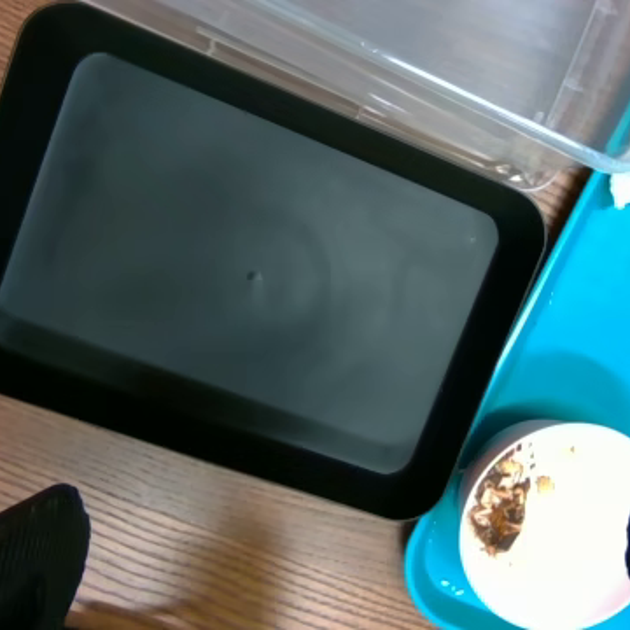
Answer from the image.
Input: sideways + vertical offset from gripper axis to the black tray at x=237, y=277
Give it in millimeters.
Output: left 69 mm and down 47 mm
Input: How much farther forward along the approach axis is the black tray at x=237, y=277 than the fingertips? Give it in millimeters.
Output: 223 mm
